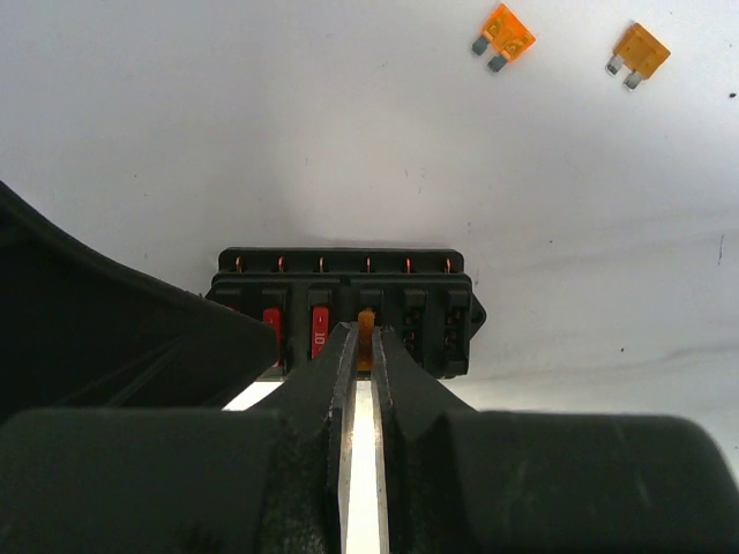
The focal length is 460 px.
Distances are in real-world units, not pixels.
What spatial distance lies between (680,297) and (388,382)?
0.17m

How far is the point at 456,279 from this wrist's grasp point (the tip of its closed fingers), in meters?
0.05

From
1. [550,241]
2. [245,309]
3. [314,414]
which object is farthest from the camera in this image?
[550,241]

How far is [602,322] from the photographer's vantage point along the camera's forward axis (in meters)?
0.20

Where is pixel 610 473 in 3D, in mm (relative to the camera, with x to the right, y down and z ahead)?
(16, 13, 31)

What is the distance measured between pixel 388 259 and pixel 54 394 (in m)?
0.12

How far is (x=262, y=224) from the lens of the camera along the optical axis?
7.09 inches

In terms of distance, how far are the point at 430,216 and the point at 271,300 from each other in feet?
0.23

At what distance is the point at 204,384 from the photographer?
0.13 meters

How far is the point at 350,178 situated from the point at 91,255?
10.4 cm

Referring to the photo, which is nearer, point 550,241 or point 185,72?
point 185,72

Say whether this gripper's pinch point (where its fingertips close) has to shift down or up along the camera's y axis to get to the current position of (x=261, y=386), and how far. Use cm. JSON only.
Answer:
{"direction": "down", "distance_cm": 2.6}

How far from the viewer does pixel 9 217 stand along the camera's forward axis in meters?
0.08

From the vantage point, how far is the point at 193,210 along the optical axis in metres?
0.18

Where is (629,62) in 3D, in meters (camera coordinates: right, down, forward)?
(0.103, -0.087, 0.179)

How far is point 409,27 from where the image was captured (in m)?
0.17

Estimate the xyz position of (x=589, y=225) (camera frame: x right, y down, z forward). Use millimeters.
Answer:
(91, -23, 189)

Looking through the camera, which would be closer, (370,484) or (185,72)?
(185,72)

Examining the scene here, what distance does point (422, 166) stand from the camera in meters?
0.18

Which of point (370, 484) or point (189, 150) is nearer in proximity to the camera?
point (189, 150)

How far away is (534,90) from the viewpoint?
7.05 inches

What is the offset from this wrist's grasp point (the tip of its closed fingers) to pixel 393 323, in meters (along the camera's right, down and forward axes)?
(0.013, -0.002, 0.019)

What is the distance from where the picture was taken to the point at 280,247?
0.596 ft

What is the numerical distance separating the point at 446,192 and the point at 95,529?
6.67 inches

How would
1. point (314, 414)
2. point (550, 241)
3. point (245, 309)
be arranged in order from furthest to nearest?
point (550, 241) > point (245, 309) > point (314, 414)

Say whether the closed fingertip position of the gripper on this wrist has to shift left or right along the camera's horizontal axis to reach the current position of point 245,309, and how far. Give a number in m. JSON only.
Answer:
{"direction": "left", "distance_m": 0.040}
